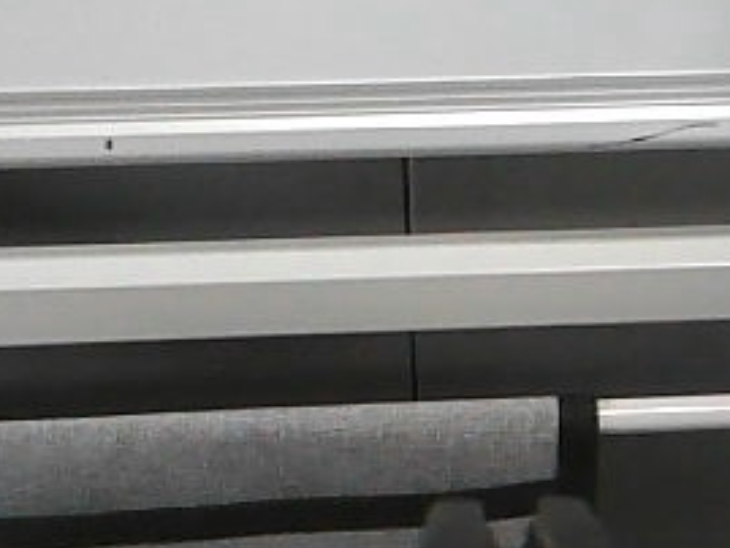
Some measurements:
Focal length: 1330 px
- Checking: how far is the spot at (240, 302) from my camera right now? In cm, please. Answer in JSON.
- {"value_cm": 35.3}
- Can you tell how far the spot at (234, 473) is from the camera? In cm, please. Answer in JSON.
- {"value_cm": 39.3}
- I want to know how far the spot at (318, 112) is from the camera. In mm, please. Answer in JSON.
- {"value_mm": 330}
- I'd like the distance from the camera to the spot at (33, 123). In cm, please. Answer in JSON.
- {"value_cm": 33.3}
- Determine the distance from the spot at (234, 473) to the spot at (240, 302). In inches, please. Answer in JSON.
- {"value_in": 2.5}
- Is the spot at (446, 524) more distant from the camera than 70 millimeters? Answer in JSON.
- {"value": true}
